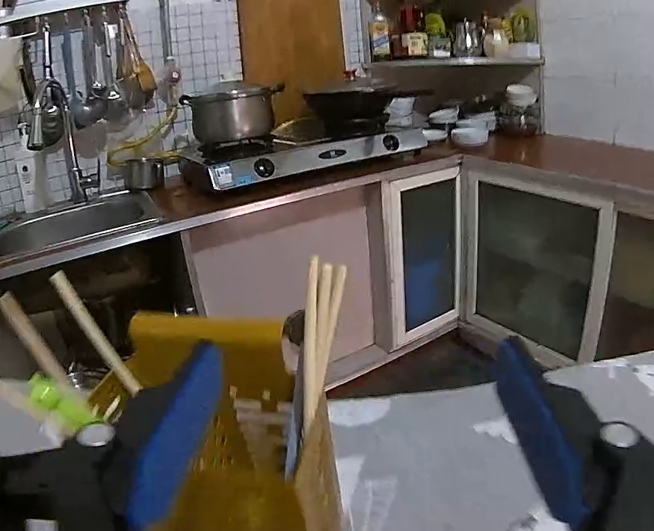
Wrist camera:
**Question:** From the camera's point of view, is the spot at pixel (x=164, y=299) more than 3.1 m away? Write 1 for yes and 0 for no.
**Answer:** 0

**Question:** From the camera's point of view, is the spot at pixel (x=494, y=276) more than 3 m away? Write 1 for yes and 0 for no.
**Answer:** 0

**Question:** From the camera's point of view, is the spot at pixel (x=1, y=78) more than 2 m away? Write 1 for yes and 0 for no.
**Answer:** 0

**Question:** From the camera's point of view, is the spot at pixel (x=179, y=283) more than 2 m away? Write 1 for yes and 0 for no.
**Answer:** 0

**Question:** From the camera's point of view, is the spot at pixel (x=165, y=140) more than 4 m away? Write 1 for yes and 0 for no.
**Answer:** 0

